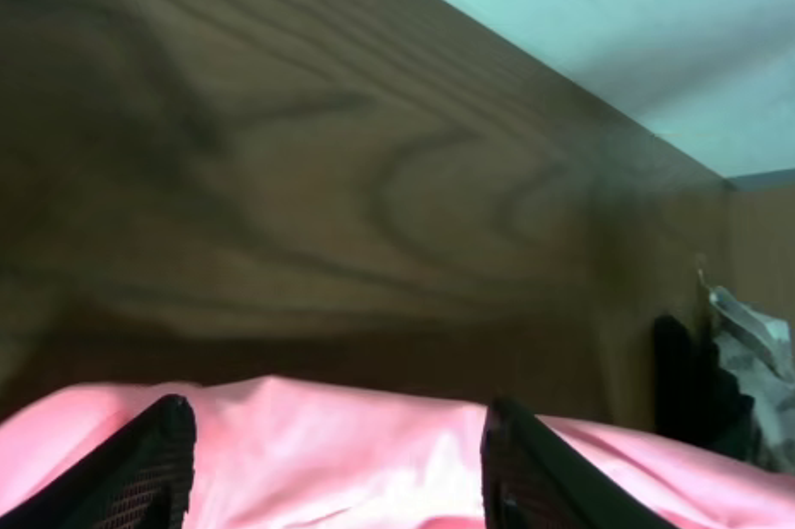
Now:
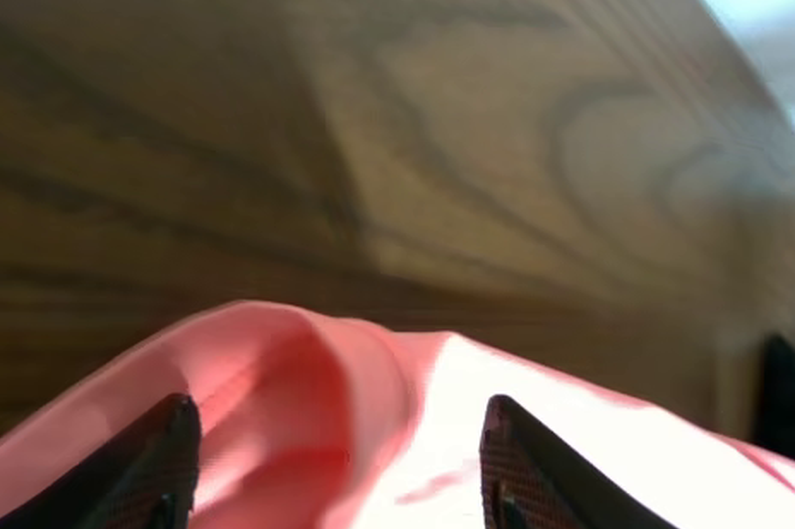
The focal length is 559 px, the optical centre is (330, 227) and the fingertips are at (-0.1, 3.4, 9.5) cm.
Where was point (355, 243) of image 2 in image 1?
[183, 320]
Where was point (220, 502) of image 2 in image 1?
out of view
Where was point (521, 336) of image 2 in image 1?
[368, 366]
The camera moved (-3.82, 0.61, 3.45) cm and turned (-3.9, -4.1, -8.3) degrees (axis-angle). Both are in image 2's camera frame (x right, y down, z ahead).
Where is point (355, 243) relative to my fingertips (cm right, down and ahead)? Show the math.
In image 1: (183, 320)
Lens distortion: small
Corrected for the turn = (183, 320) rotated by (3.9, 4.1, 8.3) degrees = (217, 261)
Parallax in x = 217 - 355 = -138 px
Pixels from centre = 217 - 330 = -113 px
Depth = (focal length * move right - pixels from centre * move ahead) / parallax = (559 * (-3.82) - (-113) * 3.45) / (-138) = (-2135.38 - (-389.85)) / (-138) = -1745.53 / (-138) = 12.6 cm
Right of the camera = (x - centre x) * depth / focal length = (355 - 330) * 12.6 / 559 = 0.6 cm
Down from the camera = (y - centre y) * depth / focal length = (243 - 227) * 12.6 / 559 = 0.4 cm
From the fingertips = (right, down, depth) - fingertips = (0.6, 0.4, 12.6) - (-0.1, 3.4, 9.5) = (0.7, -3.0, 3.1) cm
Between the fingers? no
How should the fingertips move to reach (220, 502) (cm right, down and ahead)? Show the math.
In image 1: out of view, so can't triangulate
Depth ≈ 10.0 cm
Right of the camera = (x - centre x) * depth / focal length = (220 - 330) * 10.0 / 559 = -2.0 cm
Down from the camera = (y - centre y) * depth / focal length = (502 - 227) * 10.0 / 559 = 4.9 cm
From the fingertips = (right, down, depth) - fingertips = (-2.0, 4.9, 10.0) - (-0.1, 3.4, 9.5) = (-1.9, 1.5, 0.5) cm
Between the fingers? maybe
